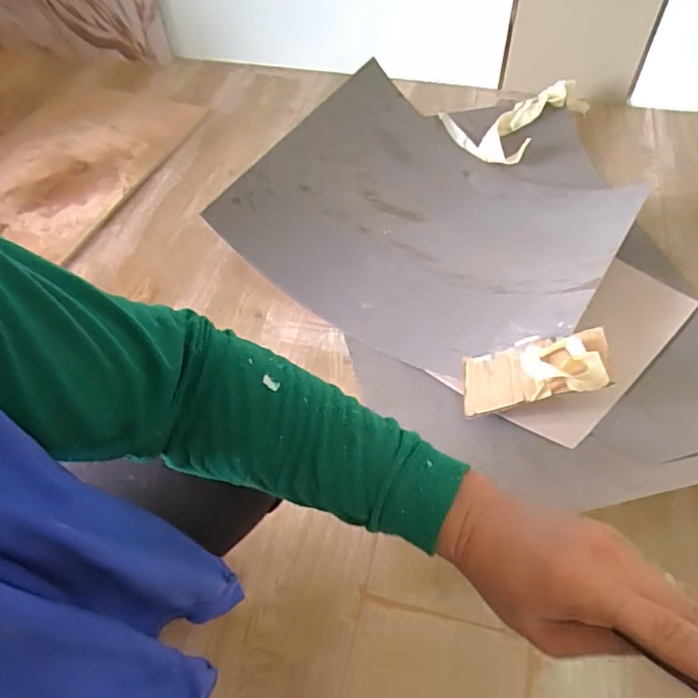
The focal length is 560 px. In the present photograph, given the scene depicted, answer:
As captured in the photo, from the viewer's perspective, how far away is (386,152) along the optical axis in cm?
111.7

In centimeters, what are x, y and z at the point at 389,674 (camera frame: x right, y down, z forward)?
(4.6, 37.5, 64.4)

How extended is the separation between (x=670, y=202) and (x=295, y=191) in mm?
721

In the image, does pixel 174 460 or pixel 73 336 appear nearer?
pixel 73 336

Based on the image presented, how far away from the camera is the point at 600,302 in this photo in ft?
2.890

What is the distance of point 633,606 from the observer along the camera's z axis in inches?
10.01

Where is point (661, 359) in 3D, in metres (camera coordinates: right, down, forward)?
(0.480, 0.016, 0.858)

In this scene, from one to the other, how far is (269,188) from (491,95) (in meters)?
0.659

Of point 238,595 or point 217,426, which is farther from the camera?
point 238,595

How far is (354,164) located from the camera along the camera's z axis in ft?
3.543

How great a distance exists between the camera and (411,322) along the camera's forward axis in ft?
3.150

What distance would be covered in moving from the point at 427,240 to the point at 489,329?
252mm

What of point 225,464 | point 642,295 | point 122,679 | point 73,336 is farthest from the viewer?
point 642,295

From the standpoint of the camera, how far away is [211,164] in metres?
1.296

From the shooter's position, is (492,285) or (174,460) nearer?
(174,460)

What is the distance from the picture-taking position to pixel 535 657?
2.117 ft

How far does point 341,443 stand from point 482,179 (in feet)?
3.058

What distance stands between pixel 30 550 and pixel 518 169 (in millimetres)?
1112

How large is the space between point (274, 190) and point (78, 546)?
846 millimetres

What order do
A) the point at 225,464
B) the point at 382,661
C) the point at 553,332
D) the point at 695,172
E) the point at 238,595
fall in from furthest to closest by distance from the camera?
the point at 695,172, the point at 553,332, the point at 382,661, the point at 238,595, the point at 225,464

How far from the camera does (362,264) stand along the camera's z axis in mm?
1029

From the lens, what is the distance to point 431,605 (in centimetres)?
68.3

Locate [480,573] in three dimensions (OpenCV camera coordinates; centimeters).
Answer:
(7.7, 13.1, 32.8)
